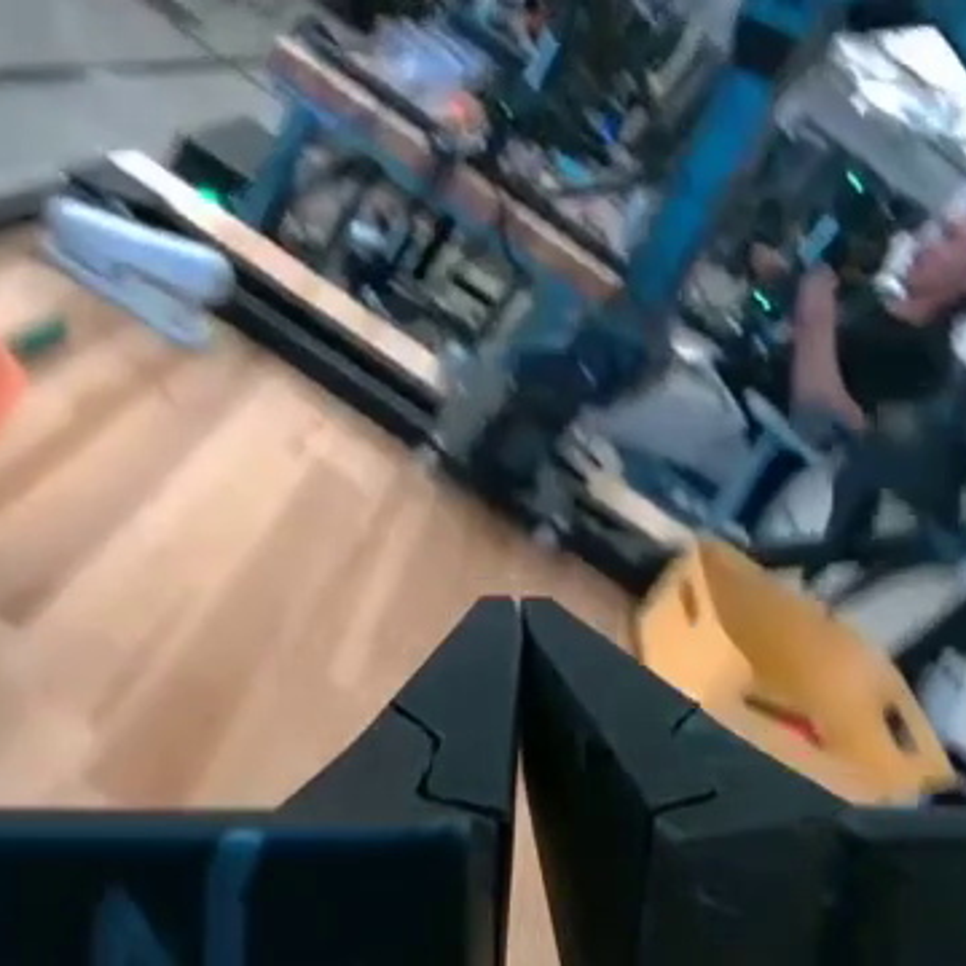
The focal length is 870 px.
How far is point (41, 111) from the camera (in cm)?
285.3
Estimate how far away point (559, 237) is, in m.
1.564
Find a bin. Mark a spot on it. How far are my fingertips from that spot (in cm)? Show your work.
Where the fingertips would meet: at (531, 642), depth ~ 11.0 cm
Bin: at (860, 712), depth ~ 62.8 cm
Forward = object depth - fingertip depth = 62.8 - 11.0 = 51.8 cm
Right of the fingertips ~ 28.7 cm
Down from the fingertips ~ 14.2 cm
Total distance = sqrt(forward**2 + right**2 + down**2) = sqrt(51.8**2 + 28.7**2 + 14.2**2) = 60.9 cm
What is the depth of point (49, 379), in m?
0.471
